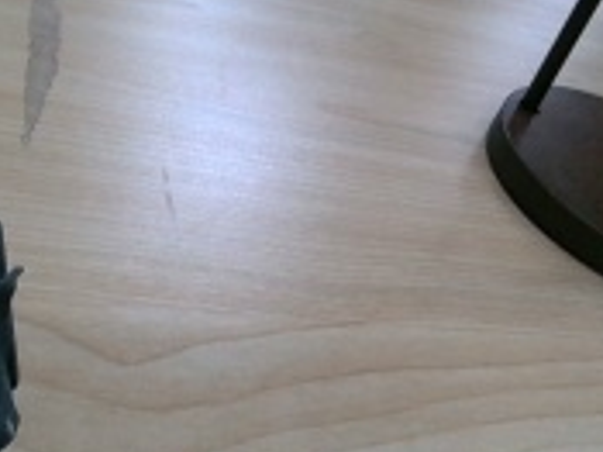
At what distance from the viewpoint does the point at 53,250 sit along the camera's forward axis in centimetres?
15.9

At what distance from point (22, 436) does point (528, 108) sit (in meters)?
0.21

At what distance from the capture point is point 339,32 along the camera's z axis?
0.29 meters

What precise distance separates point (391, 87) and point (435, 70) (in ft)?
0.11

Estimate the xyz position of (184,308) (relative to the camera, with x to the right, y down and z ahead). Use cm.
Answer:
(-2.6, 1.8, 16.0)

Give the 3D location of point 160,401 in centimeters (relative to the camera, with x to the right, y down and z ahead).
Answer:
(-2.7, 3.4, 14.1)

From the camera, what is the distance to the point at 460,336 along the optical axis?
7.30 inches

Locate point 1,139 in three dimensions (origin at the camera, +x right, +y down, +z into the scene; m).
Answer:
(-0.074, -0.021, 0.181)

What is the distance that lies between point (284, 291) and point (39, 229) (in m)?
0.06

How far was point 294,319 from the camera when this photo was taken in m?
0.17

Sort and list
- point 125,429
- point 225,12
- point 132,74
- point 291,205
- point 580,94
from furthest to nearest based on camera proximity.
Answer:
point 580,94
point 225,12
point 132,74
point 291,205
point 125,429

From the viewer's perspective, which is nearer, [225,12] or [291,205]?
[291,205]

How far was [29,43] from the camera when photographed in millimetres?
217

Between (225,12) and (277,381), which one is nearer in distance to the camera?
(277,381)

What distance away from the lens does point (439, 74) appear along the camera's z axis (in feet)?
0.98

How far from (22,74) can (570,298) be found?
16.5 cm

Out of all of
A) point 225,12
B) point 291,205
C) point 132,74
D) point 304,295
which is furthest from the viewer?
point 225,12

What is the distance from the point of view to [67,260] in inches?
6.26

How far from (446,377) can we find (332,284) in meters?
0.03

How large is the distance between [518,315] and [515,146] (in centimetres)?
6.8

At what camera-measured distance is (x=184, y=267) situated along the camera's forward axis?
0.17m

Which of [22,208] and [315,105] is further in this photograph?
[315,105]

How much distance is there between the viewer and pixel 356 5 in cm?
32.4
